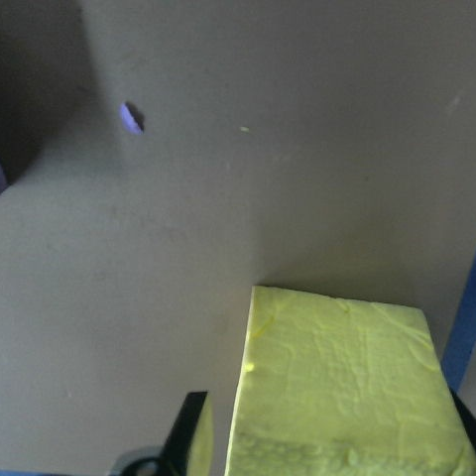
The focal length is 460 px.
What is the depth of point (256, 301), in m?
0.151
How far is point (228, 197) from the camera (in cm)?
14.5
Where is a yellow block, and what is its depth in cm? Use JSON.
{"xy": [343, 394], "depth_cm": 12.0}
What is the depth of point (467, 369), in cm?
17.7
